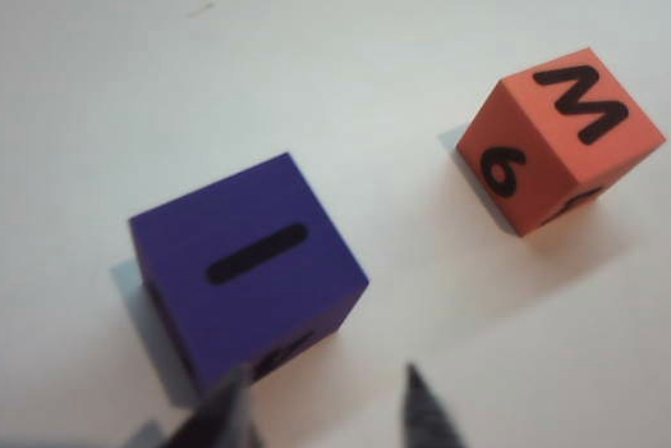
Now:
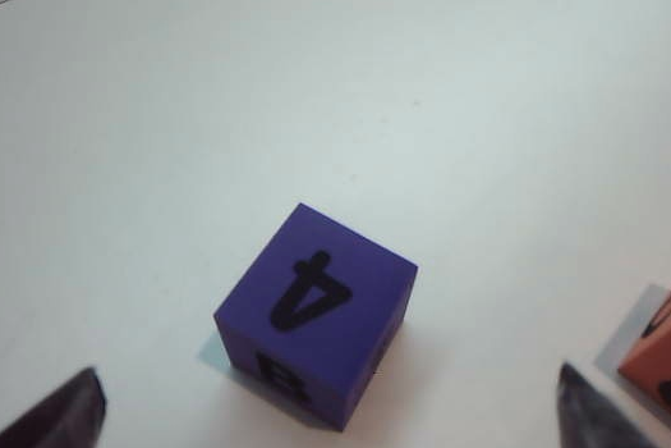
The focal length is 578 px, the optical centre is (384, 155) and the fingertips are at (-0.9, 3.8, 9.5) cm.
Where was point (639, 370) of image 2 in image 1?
[470, 144]
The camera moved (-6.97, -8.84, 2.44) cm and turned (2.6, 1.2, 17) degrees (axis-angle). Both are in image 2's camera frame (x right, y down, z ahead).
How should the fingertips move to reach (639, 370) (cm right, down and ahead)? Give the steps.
Match in image 1: (470, 144)
Lens distortion: small
With the camera's turn undone = (470, 144) rotated by (-2.6, -1.2, -17) degrees = (455, 147)
Parallax in y = 147 - 370 = -223 px
Pixels from centre = 147 - 155 = -8 px
Depth = (focal length · move down - pixels from centre · move ahead) / parallax = (578 · (-8.84) - (-8) · 2.44) / (-223) = (-5109.52 - (-19.52)) / (-223) = -5090 / (-223) = 22.8 cm
Right of the camera = (x - centre x) · depth / focal length = (639 - 384) · 22.8 / 578 = 10.1 cm
Down from the camera = (y - centre y) · depth / focal length = (370 - 155) · 22.8 / 578 = 8.5 cm
Offset = (right, down, depth) - fingertips = (10.1, 8.5, 22.8) - (-0.9, 3.8, 9.5) = (11.0, 4.7, 13.3) cm
Between the fingers? no
